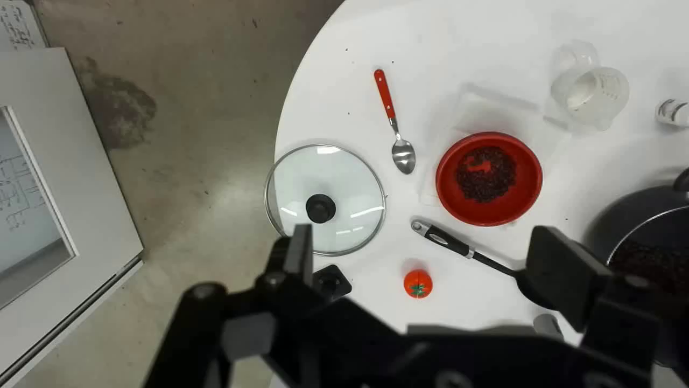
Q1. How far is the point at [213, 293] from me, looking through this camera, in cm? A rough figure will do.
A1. The camera is separated from the point at [213, 293] by 10 centimetres.

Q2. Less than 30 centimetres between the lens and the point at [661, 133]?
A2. Nope.

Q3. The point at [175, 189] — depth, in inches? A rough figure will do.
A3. The distance from the camera to the point at [175, 189] is 67 inches.

